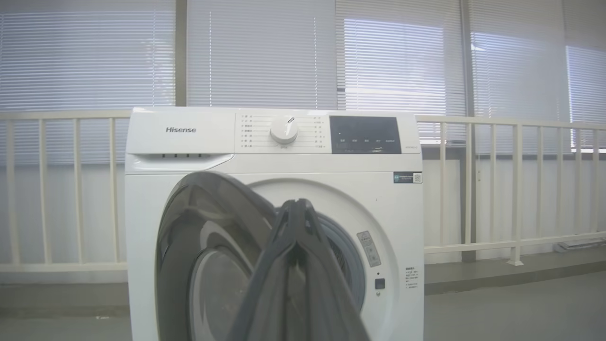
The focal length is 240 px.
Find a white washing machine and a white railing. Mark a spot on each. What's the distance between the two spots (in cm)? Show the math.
White washing machine: pixel (333, 157), depth ≈ 46.9 cm
White railing: pixel (516, 242), depth ≈ 138.5 cm
Gap across the image ≈ 133.3 cm
Depth gap = 138.5 − 46.9 = 91.6 cm
Total distance = √(gap across the image² + depth gap²) = √(133.3² + 91.6²) = 161.7 cm
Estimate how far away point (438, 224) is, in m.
1.40
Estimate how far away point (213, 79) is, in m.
1.21
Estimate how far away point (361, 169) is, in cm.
47.3
